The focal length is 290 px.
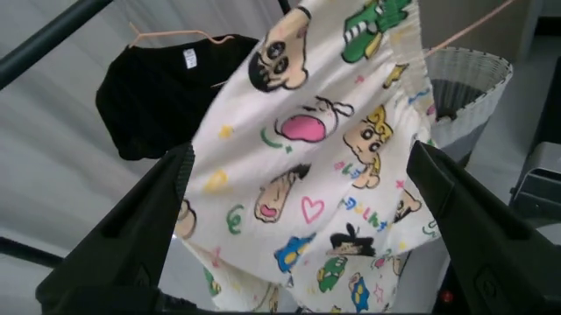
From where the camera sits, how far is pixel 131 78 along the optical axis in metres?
0.54

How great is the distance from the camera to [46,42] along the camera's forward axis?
0.38 m

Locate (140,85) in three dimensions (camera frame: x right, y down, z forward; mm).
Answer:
(-269, -145, 547)

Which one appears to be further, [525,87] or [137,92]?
[525,87]

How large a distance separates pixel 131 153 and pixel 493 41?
1.64m

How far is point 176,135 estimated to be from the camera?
2.151ft

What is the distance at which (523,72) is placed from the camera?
1.28 m

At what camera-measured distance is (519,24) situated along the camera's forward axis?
4.173 ft

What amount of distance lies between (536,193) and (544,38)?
1430mm

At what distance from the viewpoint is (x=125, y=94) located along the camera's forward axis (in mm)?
567

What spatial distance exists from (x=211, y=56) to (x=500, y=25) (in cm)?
147.8

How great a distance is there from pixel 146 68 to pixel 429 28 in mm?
1531

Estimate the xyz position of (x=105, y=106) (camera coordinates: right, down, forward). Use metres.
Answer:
(-0.369, -0.113, 0.596)

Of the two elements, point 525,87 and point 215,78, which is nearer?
point 215,78

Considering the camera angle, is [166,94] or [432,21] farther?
[432,21]

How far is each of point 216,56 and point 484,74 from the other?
0.86m

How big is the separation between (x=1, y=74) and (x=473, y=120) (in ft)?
3.45

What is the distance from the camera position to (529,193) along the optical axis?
0.40 m

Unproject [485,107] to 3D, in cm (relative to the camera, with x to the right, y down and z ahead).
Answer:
(59.0, -15.2, 81.0)

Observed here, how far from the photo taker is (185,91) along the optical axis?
1.830ft

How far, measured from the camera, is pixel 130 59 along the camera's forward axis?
1.665 ft
